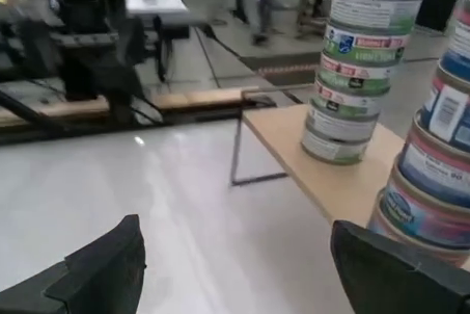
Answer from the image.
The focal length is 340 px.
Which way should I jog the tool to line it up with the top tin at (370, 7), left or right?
right
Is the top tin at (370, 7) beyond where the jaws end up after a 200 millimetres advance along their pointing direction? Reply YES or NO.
YES
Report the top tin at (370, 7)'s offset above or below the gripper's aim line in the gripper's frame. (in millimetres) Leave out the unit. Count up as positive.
93
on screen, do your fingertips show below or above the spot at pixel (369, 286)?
above
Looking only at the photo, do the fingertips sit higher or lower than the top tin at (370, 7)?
lower
